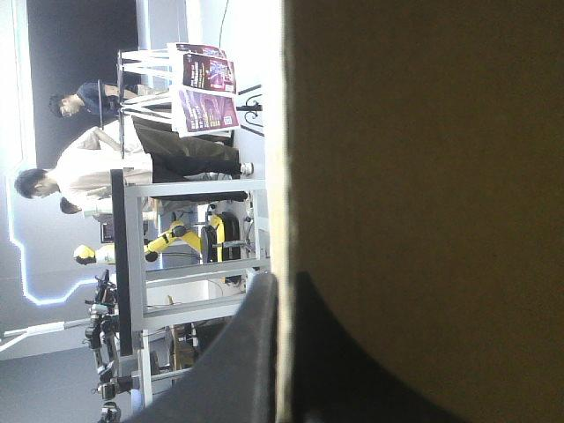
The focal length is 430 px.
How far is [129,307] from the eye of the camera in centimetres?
127.5

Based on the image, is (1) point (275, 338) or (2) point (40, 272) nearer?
(1) point (275, 338)

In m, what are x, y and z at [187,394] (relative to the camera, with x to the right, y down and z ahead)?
(-0.014, 0.031, 0.066)

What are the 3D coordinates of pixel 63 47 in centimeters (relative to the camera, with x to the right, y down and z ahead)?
(-108.4, -72.2, 222.4)

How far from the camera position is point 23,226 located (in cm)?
262.0

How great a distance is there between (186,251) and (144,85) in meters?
1.322

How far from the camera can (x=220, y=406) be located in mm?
62

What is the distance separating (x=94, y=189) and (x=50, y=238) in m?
1.022

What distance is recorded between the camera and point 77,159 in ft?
6.176

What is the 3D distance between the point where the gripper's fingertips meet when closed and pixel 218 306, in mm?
1317

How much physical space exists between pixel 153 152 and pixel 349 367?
6.287ft

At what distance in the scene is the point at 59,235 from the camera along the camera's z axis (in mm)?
2669

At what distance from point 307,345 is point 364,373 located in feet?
0.043

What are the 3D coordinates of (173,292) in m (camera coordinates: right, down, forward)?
(-0.539, 0.525, 2.237)

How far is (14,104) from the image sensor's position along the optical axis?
2.316m

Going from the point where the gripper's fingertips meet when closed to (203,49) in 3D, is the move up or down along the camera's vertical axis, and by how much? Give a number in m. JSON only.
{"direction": "up", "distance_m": 0.514}

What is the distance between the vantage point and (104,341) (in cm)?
179.5

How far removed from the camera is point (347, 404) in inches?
2.42

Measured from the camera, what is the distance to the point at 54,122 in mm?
2273

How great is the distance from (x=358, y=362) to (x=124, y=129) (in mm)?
1807

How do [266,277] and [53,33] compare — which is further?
[53,33]

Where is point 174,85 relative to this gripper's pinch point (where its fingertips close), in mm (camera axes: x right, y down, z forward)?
(-350, -385, 1351)

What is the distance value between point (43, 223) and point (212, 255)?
1057 millimetres

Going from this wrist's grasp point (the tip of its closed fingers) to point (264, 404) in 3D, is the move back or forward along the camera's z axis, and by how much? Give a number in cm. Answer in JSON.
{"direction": "back", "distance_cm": 5.6}

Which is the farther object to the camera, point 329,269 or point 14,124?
point 14,124

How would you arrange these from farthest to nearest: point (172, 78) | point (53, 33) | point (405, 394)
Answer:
point (53, 33), point (172, 78), point (405, 394)

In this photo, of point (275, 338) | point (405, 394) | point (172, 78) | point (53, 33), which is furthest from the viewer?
point (53, 33)
